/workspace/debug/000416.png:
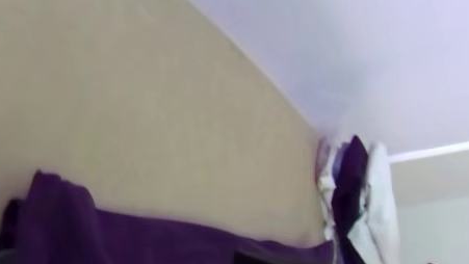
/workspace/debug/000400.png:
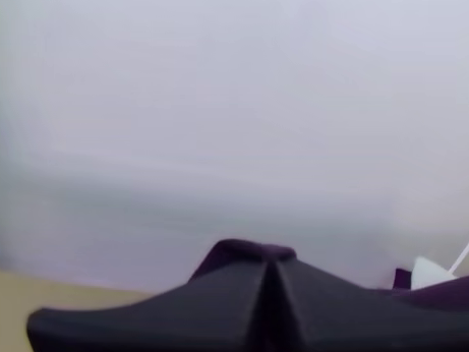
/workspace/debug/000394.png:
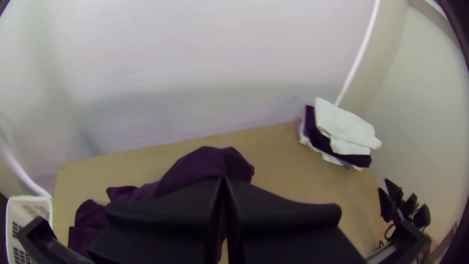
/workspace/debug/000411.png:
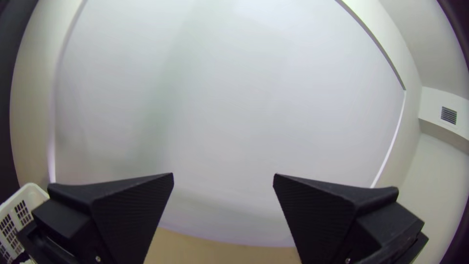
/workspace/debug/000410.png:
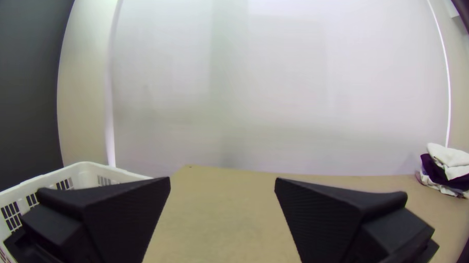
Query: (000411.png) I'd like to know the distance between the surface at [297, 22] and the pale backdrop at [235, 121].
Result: 46.8 cm.
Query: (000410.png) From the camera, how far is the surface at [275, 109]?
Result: 60.9 cm.
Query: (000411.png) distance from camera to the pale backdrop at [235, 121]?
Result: 57.6 cm.
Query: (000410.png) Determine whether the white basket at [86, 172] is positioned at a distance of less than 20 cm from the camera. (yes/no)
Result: No.
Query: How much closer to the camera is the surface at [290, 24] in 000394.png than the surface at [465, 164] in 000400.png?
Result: 33.1 cm.
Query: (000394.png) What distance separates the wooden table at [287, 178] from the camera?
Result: 49.6 cm.
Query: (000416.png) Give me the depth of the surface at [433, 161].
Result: 118.4 cm.
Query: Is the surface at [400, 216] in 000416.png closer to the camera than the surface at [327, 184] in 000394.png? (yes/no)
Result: No.
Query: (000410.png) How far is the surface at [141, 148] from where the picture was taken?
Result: 66.9 cm.
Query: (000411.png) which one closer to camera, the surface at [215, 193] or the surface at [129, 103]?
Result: The surface at [129, 103].
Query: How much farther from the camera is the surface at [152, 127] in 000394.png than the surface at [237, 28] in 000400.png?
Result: 8.2 cm.
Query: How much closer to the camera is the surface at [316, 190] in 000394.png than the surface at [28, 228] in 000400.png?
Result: 9.2 cm.
